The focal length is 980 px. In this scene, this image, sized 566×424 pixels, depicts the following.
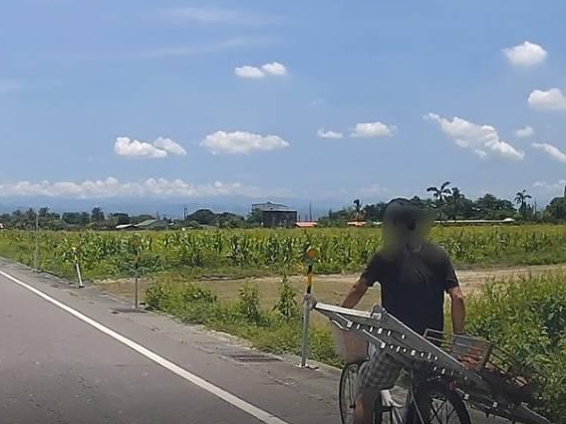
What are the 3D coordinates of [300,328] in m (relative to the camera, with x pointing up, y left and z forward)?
(-1.92, -0.29, 16.07)

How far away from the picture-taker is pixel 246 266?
45.9 m

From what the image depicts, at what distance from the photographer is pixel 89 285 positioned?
110 feet

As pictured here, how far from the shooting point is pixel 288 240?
48005 mm

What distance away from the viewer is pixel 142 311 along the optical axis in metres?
22.4

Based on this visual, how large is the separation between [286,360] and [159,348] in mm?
2274

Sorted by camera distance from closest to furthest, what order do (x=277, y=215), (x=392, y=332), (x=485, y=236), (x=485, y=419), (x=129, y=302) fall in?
(x=392, y=332), (x=485, y=419), (x=277, y=215), (x=129, y=302), (x=485, y=236)

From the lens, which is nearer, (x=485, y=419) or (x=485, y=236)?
(x=485, y=419)

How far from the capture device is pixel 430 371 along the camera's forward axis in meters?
6.52

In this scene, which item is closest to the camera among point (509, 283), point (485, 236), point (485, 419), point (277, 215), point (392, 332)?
point (392, 332)

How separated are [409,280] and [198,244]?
40441 millimetres

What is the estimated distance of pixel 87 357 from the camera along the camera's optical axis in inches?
523

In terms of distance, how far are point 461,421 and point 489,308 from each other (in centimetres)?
680

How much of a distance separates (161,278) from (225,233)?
1255cm

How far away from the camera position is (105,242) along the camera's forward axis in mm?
48509

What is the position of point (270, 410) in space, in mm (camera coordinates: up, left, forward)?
(-1917, 120, 9413)

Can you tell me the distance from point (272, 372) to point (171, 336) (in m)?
4.79

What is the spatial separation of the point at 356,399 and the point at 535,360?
3.24m

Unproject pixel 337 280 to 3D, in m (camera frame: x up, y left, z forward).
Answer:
(-2.69, -2.13, 38.53)

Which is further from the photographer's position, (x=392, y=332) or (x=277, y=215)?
(x=277, y=215)

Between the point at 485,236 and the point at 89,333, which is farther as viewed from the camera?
the point at 485,236

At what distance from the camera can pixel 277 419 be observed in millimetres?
8914

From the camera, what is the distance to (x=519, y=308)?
12575mm
